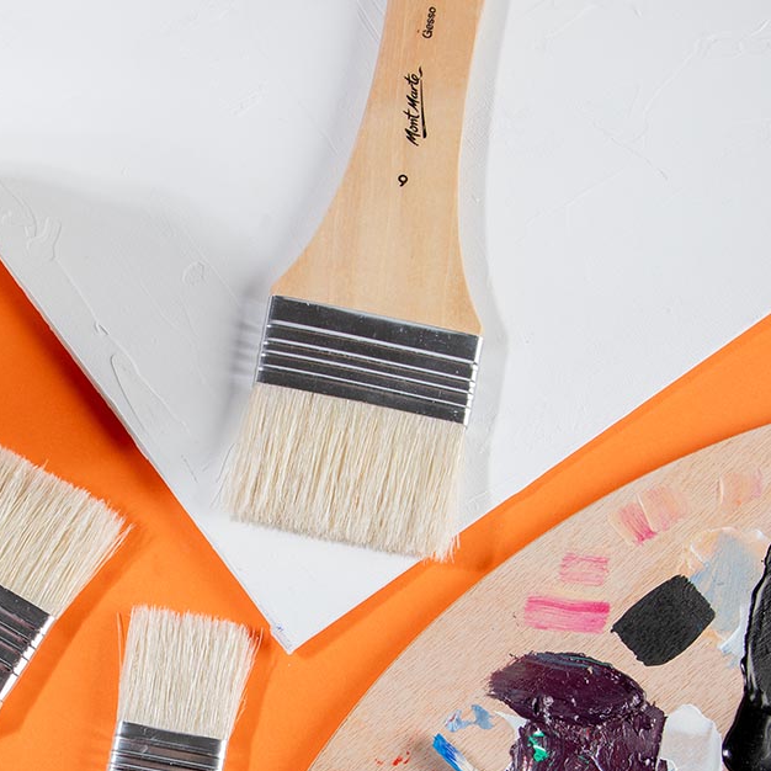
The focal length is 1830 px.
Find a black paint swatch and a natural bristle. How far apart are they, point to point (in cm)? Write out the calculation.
Black paint swatch: pixel (665, 621), depth ≈ 54.9 cm
Natural bristle: pixel (347, 471), depth ≈ 53.5 cm
Difference across the image ≈ 10.6 cm
Depth difference = 54.9 − 53.5 = 1.4 cm
Distance = √(difference across the image² + depth difference²) = √(10.6² + 1.4²) = 10.7 cm
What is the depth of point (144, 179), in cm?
55.9
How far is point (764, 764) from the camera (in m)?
0.546
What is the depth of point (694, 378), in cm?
56.9
